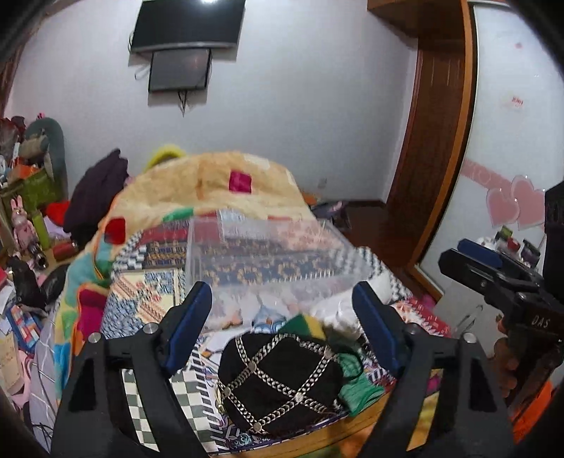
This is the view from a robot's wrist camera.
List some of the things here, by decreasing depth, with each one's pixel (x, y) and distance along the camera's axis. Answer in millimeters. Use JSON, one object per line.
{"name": "brown wooden door", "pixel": [426, 152], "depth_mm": 1596}
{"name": "black monitor", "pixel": [182, 69], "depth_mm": 979}
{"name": "yellow floral blanket", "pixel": [257, 187], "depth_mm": 783}
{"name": "green cloth", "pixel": [186, 212], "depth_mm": 549}
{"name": "clear plastic box", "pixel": [283, 268], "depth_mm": 382}
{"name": "green cloth", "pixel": [357, 394], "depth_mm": 165}
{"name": "black bag with chains", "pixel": [278, 384], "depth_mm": 142}

